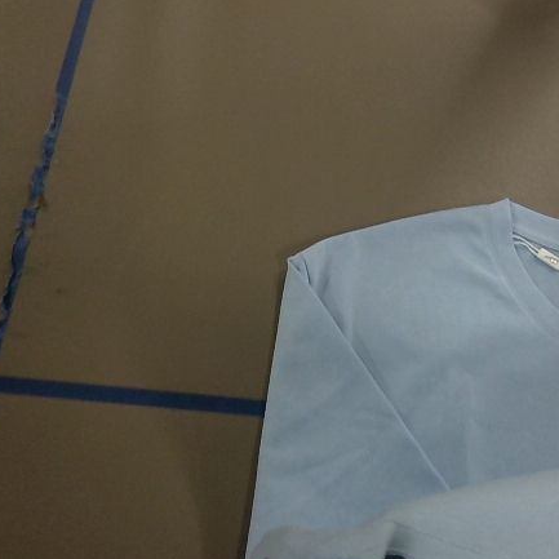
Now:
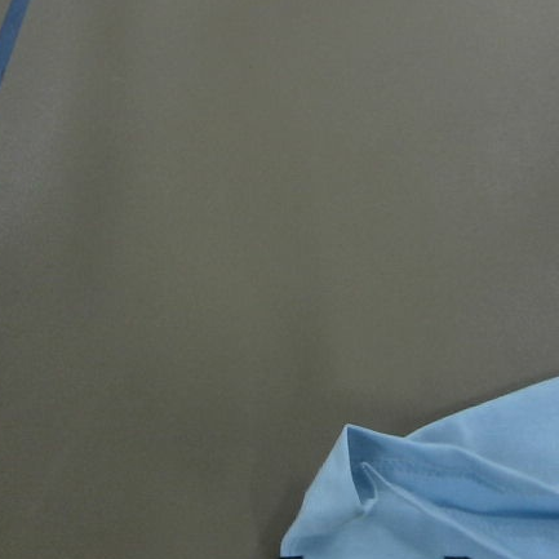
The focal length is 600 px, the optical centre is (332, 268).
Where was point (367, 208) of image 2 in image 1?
[309, 119]
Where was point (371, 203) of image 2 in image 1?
[312, 116]
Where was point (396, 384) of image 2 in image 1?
[319, 214]
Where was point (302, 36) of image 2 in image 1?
[276, 10]
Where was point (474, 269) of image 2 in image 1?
[368, 157]
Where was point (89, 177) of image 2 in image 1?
[145, 89]
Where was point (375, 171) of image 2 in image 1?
[315, 98]
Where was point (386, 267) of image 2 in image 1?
[318, 153]
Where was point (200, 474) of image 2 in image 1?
[211, 252]
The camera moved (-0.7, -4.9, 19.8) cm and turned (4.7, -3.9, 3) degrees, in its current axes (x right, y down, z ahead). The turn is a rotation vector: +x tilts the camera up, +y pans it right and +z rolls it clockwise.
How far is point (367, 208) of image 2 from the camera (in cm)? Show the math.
Match in image 1: (309, 119)
Lens distortion: small
Without the rotation = (309, 119) rotated by (-4.7, 3.9, -3) degrees = (344, 171)
Shift in y = 171 - 208 = -37 px
Pixels from centre = 171 - 268 = -97 px
Depth = (focal length · move down - pixels from centre · move ahead) / shift = (600 · (-4.9) - (-97) · 19.8) / (-37) = (-2940 - (-1920.6)) / (-37) = -1019.4 / (-37) = 27.6 cm
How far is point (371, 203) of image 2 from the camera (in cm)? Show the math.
Match in image 1: (312, 116)
Lens distortion: small
Without the rotation = (312, 116) rotated by (-4.7, 3.9, -3) degrees = (346, 168)
Shift in y = 168 - 203 = -35 px
Pixels from centre = 168 - 268 = -100 px
Depth = (focal length · move down - pixels from centre · move ahead) / shift = (600 · (-4.9) - (-100) · 19.8) / (-35) = (-2940 - (-1980)) / (-35) = -960 / (-35) = 27.4 cm
